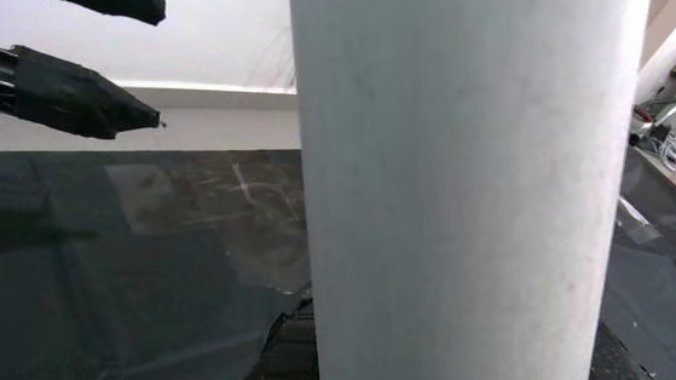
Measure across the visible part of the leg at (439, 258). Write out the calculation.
Actual span: about 3.4 cm
Endpoints: (311, 258), (607, 258)
Span in pixels = 607 - 311 = 296 px
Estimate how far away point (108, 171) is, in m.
0.298
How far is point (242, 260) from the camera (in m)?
0.301
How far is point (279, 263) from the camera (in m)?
0.312
